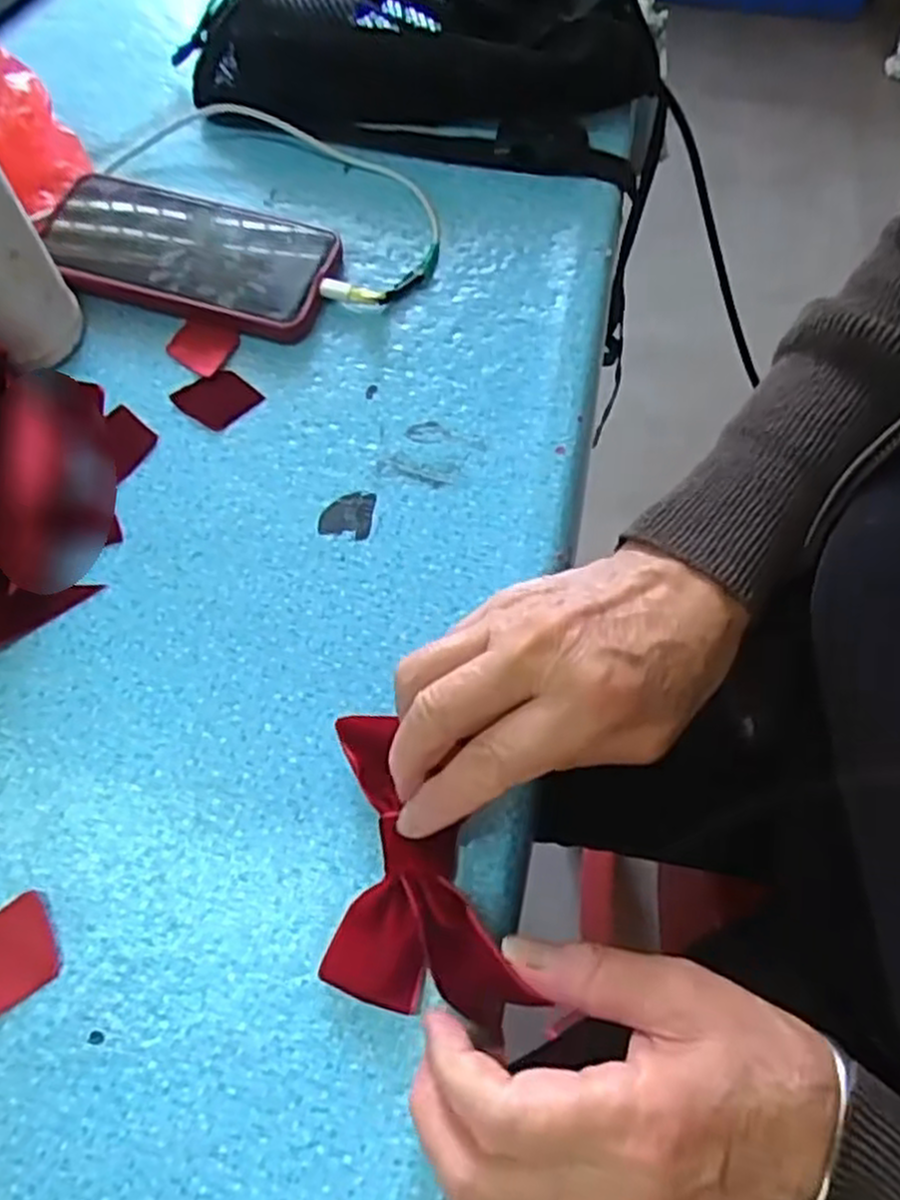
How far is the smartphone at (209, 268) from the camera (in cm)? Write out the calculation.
Edge pixels: (42, 229), (321, 301)
Actual size across the view ≈ 16.0 cm
Apparent size = sqrt((321 - 42)^2 + (301 - 229)^2) = 288 px
Focal length ≈ 790 px
Distance = focal length * actual size / apparent size = 790 * 16.0 / 288 = 43.9 cm
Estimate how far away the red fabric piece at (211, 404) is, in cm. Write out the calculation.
Edge pixels: (186, 416), (240, 377)
Actual size across the view ≈ 3.4 cm
Apparent size = sqrt((240 - 186)^2 + (416 - 377)^2) = 67 px
Distance = focal length * actual size / apparent size = 790 * 3.4 / 67 = 40.1 cm
